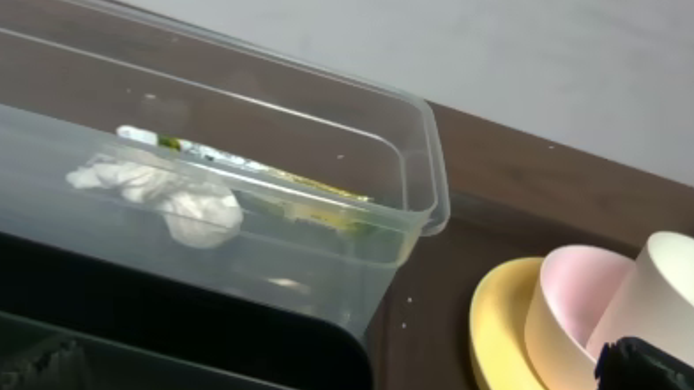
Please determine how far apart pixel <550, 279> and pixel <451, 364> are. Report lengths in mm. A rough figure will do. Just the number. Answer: 84
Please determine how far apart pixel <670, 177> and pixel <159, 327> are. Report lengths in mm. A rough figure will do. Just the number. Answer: 589
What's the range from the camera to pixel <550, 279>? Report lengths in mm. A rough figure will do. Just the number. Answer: 353
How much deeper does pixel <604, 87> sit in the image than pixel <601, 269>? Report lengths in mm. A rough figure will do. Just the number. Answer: 225
